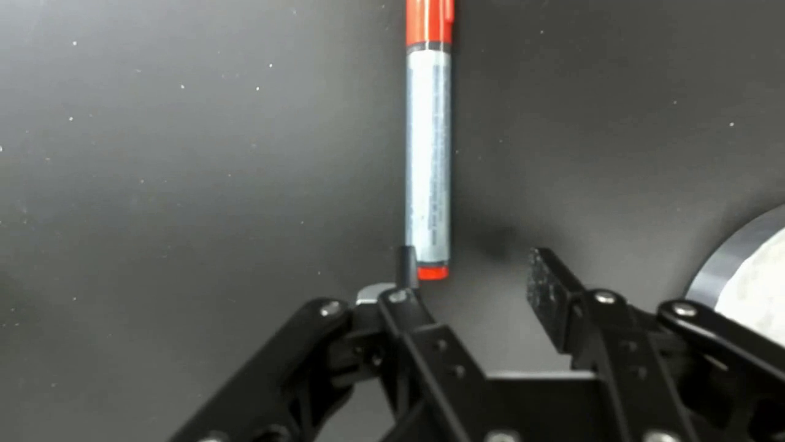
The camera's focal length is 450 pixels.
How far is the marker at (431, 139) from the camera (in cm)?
18.8
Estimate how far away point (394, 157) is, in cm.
19.4
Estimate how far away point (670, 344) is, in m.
0.115
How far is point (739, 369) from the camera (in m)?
0.101
